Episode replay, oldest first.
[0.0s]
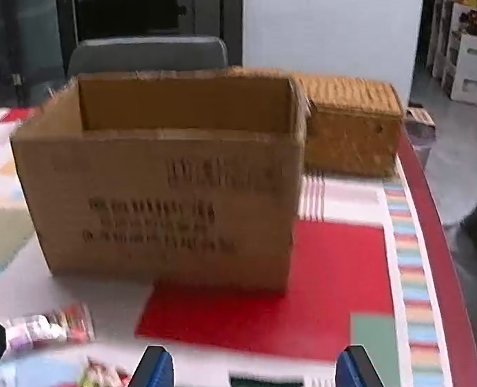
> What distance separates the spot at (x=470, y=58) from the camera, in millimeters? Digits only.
3023
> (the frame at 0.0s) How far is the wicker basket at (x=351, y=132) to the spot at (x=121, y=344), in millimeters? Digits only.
370
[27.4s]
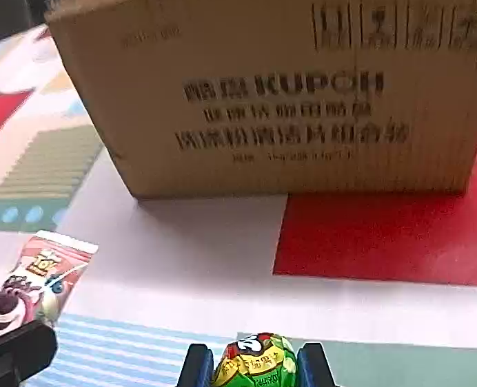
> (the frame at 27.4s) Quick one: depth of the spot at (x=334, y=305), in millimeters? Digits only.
215
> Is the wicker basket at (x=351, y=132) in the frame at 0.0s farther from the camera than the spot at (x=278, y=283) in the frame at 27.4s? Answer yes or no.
Yes
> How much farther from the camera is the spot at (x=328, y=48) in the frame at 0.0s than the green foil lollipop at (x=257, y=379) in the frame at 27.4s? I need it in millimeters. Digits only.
1284
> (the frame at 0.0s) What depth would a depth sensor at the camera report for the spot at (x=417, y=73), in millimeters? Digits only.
3933
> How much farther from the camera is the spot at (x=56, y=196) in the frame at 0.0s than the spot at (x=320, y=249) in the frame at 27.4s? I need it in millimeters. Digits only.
87
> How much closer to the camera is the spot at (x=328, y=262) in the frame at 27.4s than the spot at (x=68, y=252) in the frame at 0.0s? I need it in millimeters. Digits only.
129
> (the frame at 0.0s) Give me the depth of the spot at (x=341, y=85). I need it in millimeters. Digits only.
604
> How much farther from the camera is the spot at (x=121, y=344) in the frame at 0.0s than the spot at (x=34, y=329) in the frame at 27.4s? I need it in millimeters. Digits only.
188
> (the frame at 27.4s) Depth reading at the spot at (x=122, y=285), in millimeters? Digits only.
252
